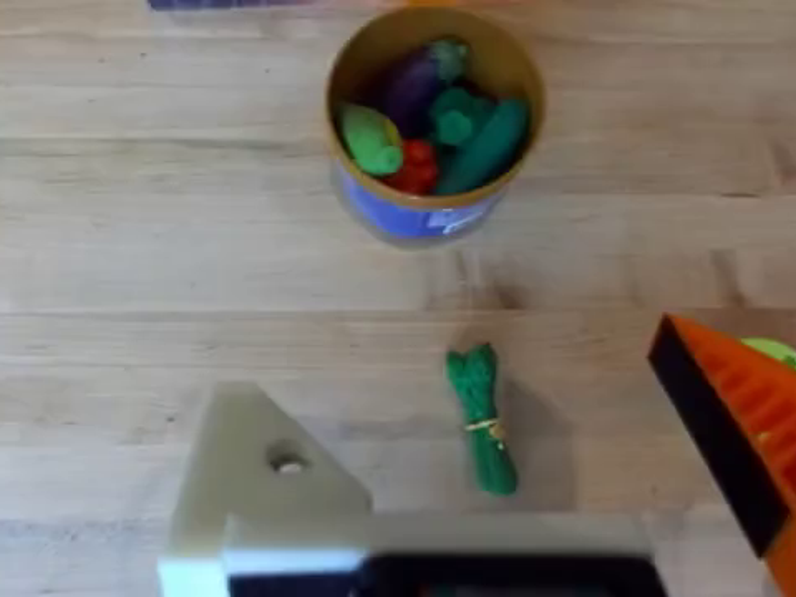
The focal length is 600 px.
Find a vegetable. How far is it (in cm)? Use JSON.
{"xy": [480, 420], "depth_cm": 40.3}
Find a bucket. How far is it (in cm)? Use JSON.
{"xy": [430, 123], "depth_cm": 42.0}
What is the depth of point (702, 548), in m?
0.405
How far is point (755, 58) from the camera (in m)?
0.501
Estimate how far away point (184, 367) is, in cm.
42.3
